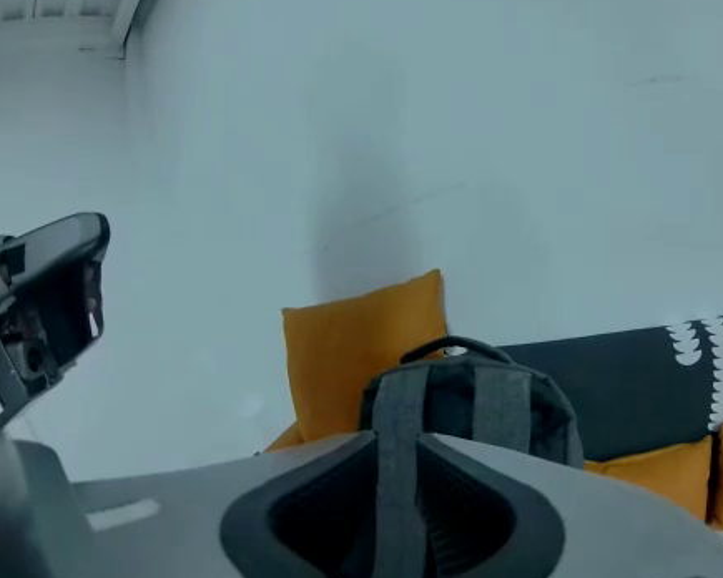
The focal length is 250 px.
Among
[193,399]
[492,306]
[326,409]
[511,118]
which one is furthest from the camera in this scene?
[193,399]

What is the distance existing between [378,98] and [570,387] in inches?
23.03

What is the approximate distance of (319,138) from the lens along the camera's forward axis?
499 mm

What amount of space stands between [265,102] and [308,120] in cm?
17.1

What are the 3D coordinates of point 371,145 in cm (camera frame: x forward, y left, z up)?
(44.0, -1.3, 26.6)

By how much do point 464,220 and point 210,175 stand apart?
81.7cm

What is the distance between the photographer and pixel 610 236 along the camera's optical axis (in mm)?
256

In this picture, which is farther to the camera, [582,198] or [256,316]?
[256,316]

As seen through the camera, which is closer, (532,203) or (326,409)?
(532,203)

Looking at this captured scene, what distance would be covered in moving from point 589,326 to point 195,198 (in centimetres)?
120.5

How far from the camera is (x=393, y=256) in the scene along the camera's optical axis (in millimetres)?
481

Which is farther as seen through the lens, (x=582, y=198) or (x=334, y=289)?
(x=334, y=289)

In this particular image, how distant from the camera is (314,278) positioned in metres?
0.616

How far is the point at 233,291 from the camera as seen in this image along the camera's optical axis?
0.856 metres

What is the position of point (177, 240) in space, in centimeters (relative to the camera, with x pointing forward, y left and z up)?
(101.9, 82.2, 23.1)

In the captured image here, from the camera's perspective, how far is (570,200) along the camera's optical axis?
0.280 meters

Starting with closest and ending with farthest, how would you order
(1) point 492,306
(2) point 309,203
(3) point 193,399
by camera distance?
(1) point 492,306, (2) point 309,203, (3) point 193,399

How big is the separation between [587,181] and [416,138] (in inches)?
10.80

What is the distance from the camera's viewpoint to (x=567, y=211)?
0.288 m

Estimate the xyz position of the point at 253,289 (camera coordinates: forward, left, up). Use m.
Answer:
(0.792, 0.347, 0.002)

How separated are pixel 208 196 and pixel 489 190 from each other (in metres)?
0.868

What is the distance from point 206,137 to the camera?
72.3 centimetres

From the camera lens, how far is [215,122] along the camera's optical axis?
26.83 inches
